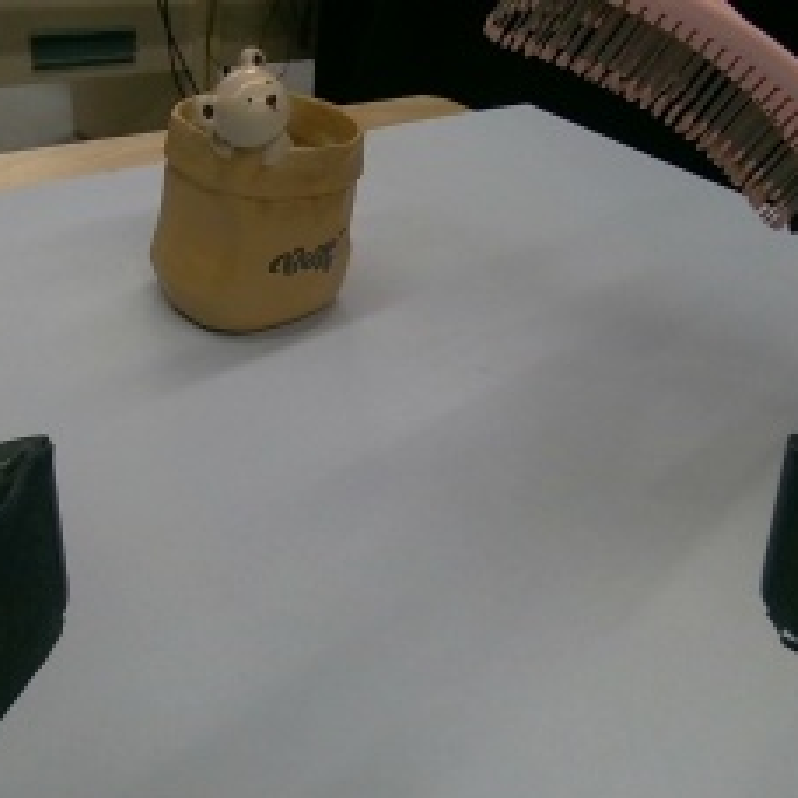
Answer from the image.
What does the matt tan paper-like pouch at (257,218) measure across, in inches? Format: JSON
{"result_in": 2.9}
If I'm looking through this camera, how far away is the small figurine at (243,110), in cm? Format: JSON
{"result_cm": 25.3}
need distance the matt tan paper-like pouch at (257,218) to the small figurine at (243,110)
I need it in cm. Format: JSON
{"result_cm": 4.2}
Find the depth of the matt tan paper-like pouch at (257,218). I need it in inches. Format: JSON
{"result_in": 11.2}
